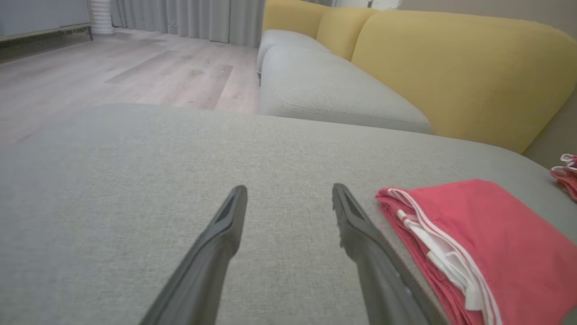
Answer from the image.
Question: For this photo, is point (222, 216) or point (209, 30) closer to the camera? Use a full sentence.
Answer: Of point (222, 216) and point (209, 30), the shallower in depth is point (222, 216).

Question: Estimate the distance between the camera and point (285, 179). A rough figure will do. Use a full sentence.
Answer: The distance from the camera to point (285, 179) is 27 cm.

Question: From point (209, 30), how far is point (481, 237)? A rough figure will do. Use a full sentence.
Answer: The 3D distance between point (209, 30) and point (481, 237) comes to 387 cm.

Question: Compute the depth of point (305, 151) in camera coordinates. A rough figure will do. Use a full sentence.
Answer: From the viewpoint of this photo, point (305, 151) is 33 cm away.

Question: Next: point (174, 39) or point (481, 237), which is closer to the camera? Use a full sentence.
Answer: In the comparison between point (174, 39) and point (481, 237), the closer to the camera is point (481, 237).

